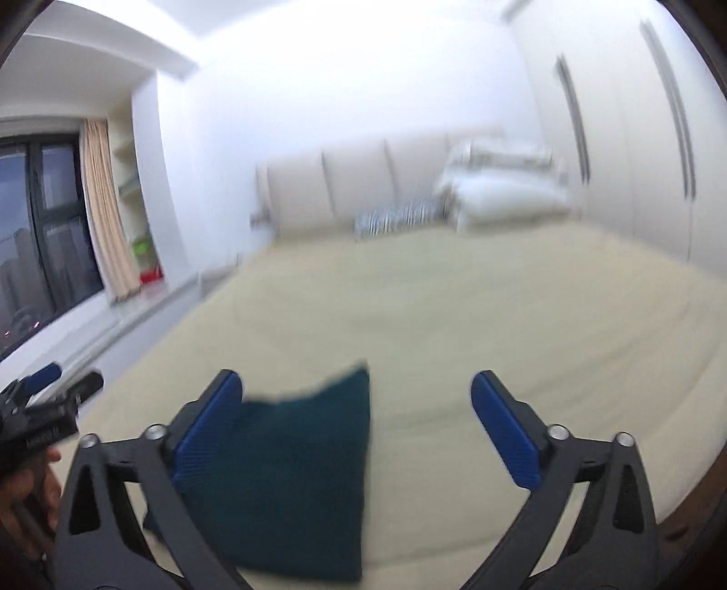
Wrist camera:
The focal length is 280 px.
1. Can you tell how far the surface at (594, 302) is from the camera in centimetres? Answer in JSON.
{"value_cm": 45.7}
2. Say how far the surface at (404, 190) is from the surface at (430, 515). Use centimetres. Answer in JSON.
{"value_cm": 196.7}
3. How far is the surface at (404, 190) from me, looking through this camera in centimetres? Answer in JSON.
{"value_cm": 190.0}
